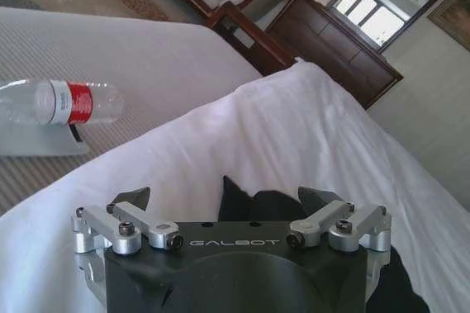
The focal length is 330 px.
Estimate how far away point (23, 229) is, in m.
0.176
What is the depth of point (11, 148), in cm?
40.4
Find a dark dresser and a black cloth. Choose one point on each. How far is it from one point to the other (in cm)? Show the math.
Dark dresser: at (306, 28), depth ≈ 291.0 cm
Black cloth: at (237, 209), depth ≈ 28.8 cm
Gap across the image ≈ 123.7 cm
Depth gap = 291.0 − 28.8 = 262.2 cm
Straight-line distance = √(gap across the image² + depth gap²) = √(123.7² + 262.2²) = 289.9 cm
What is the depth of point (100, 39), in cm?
78.9
